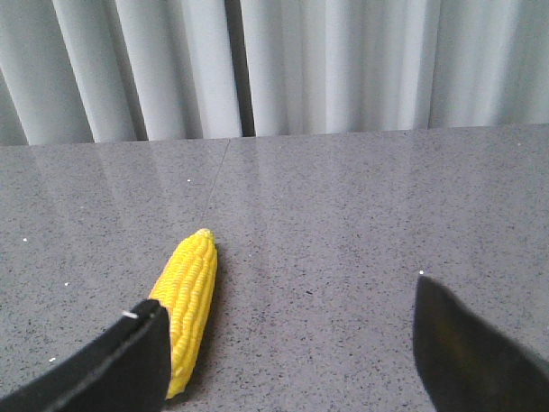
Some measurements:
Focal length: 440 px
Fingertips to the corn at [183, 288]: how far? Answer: approximately 245mm
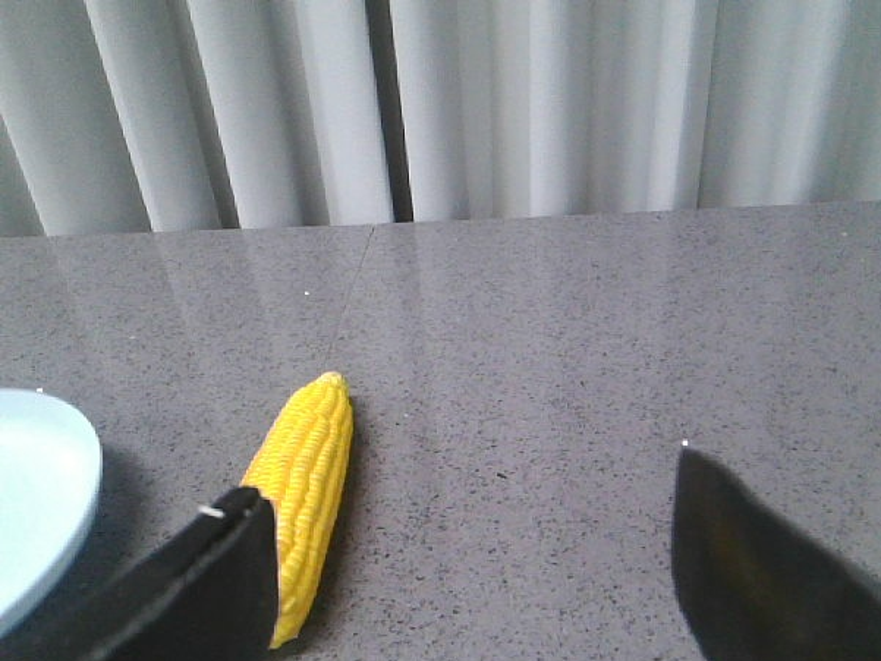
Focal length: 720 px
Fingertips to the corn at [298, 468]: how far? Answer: approximately 245mm
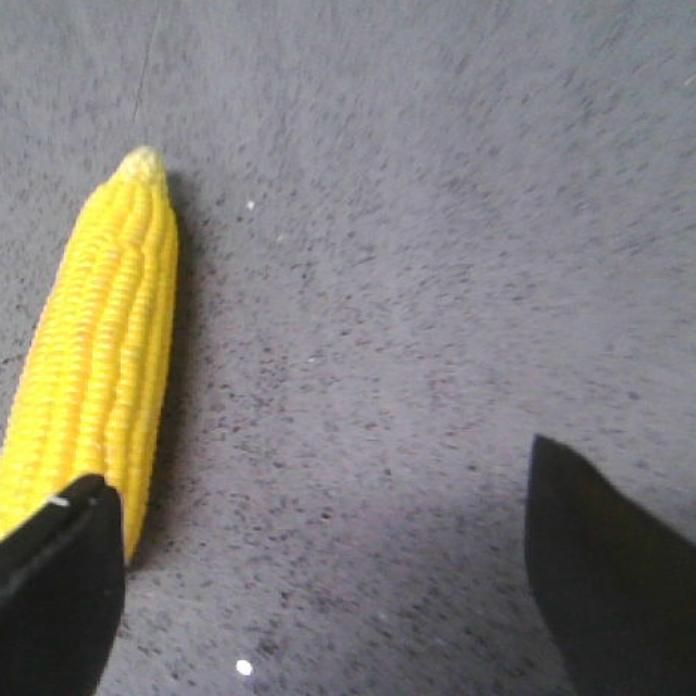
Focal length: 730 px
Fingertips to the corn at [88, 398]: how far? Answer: approximately 149mm
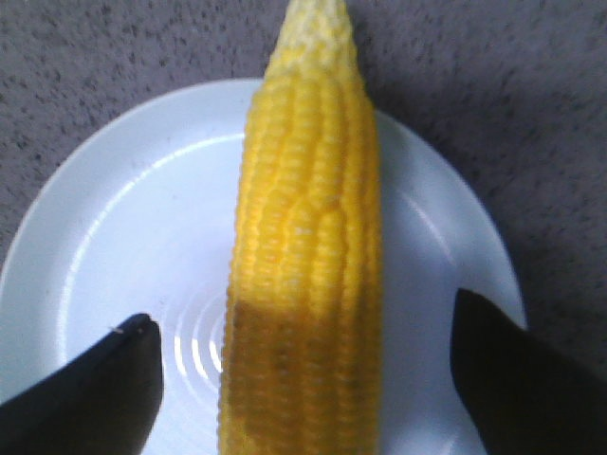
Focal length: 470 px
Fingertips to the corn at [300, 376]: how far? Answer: approximately 9mm
